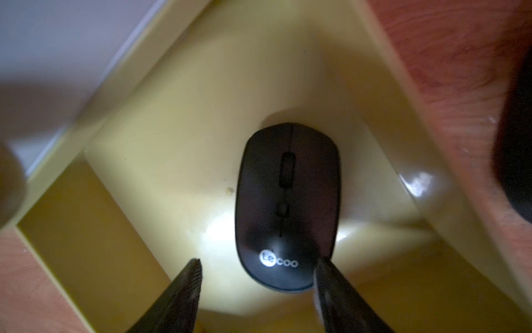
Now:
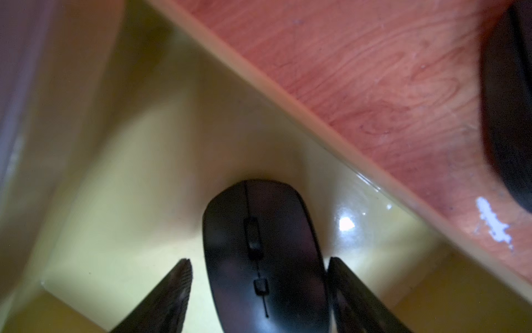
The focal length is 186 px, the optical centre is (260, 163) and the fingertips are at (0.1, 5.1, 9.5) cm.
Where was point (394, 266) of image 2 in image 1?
[383, 247]
